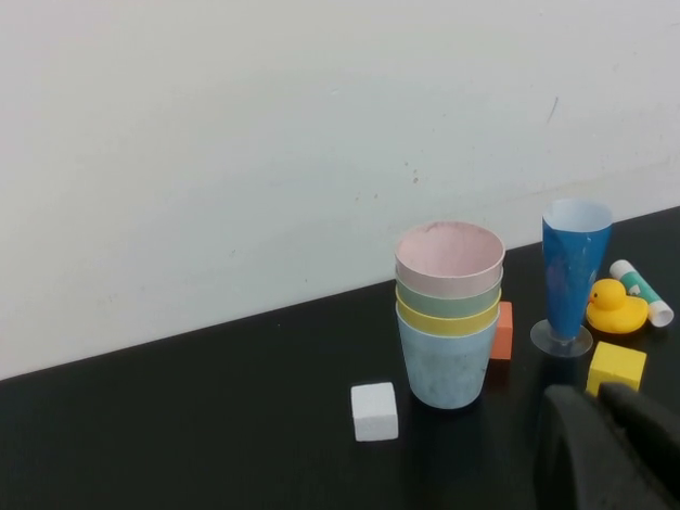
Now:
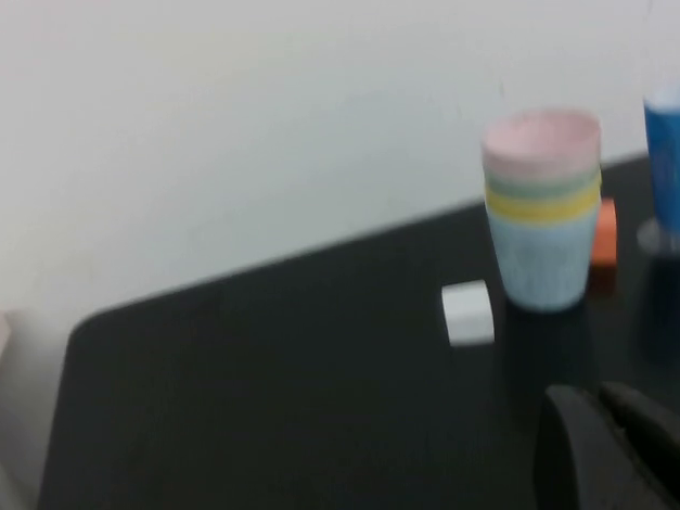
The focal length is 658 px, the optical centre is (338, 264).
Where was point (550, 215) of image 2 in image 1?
[453, 328]
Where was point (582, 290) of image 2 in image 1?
[480, 391]
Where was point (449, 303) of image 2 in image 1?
[357, 403]
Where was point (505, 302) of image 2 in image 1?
[411, 396]
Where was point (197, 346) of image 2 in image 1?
[98, 430]
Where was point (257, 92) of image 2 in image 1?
[176, 174]
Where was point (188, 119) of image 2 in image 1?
[102, 196]
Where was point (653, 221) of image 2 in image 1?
[546, 323]
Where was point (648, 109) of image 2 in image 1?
[545, 222]
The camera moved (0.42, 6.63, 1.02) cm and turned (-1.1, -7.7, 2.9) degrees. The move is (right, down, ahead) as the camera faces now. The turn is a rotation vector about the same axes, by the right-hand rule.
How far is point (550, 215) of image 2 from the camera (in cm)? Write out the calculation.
In image 1: (453, 328)
Lens distortion: small
Corrected for the turn = (453, 328) rotated by (1.1, 7.7, -2.9) degrees = (550, 309)
Parallax in y = 309 - 215 = 94 px
Pixels from centre = 309 - 264 = 45 px
Depth = (focal length · move down - pixels from centre · move ahead) / parallax = (658 · 6.63 - 45 · 1.02) / 94 = (4362.54 - 45.9) / 94 = 4316.64 / 94 = 45.9 cm
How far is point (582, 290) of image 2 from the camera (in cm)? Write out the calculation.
In image 1: (480, 391)
Lens distortion: small
Corrected for the turn = (480, 391) rotated by (1.1, 7.7, -2.9) degrees = (581, 373)
Parallax in y = 373 - 290 = 83 px
Pixels from centre = 373 - 264 = 109 px
Depth = (focal length · move down - pixels from centre · move ahead) / parallax = (658 · 6.63 - 109 · 1.02) / 83 = (4362.54 - 111.18) / 83 = 4251.36 / 83 = 51.2 cm
